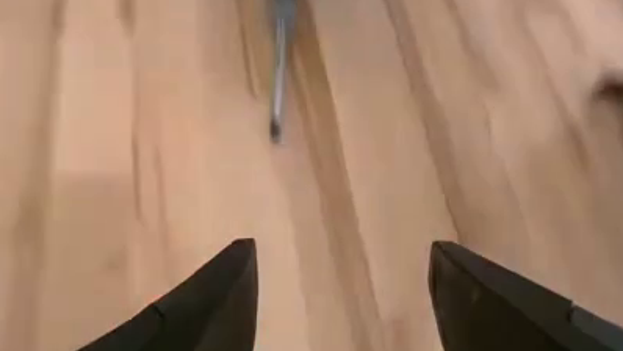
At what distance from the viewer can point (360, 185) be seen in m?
0.33

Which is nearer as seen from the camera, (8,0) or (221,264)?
(221,264)

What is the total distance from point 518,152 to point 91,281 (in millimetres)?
315

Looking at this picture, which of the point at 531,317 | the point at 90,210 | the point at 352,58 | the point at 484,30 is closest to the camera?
the point at 531,317

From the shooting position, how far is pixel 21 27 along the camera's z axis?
313 millimetres

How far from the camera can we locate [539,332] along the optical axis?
0.07 meters

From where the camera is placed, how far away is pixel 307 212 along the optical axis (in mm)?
311

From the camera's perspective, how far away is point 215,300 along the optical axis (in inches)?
2.94

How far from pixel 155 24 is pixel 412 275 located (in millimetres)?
240

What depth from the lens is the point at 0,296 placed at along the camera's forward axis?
23.6 cm

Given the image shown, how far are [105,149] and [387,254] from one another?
180 millimetres

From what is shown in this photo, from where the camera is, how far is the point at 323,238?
306 mm

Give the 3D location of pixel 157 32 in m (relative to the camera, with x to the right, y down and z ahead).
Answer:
(-0.106, -0.098, 0.344)

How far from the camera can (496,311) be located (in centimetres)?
7.7

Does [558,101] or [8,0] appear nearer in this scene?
[8,0]

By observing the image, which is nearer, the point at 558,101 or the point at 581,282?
the point at 581,282

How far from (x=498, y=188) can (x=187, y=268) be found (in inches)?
9.03

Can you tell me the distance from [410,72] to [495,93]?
0.254 feet

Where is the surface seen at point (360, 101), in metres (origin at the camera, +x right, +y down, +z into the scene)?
(0.036, -0.054, 0.371)

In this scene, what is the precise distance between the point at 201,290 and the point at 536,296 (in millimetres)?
52

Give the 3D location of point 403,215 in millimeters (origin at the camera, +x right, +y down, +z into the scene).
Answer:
(60, 26, 332)

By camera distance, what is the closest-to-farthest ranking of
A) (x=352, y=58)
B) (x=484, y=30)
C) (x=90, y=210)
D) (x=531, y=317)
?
(x=531, y=317), (x=90, y=210), (x=352, y=58), (x=484, y=30)

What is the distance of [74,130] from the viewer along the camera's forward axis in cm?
29.0
